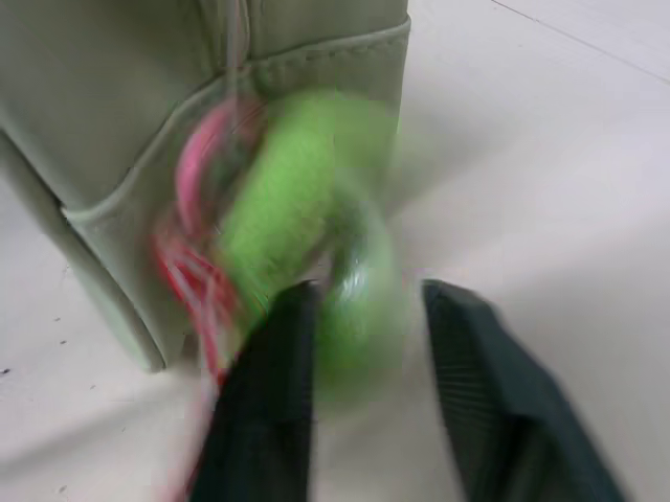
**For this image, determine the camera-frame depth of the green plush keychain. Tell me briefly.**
Depth: 9.4cm.

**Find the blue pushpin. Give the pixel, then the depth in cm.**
There isn't a blue pushpin in this view.

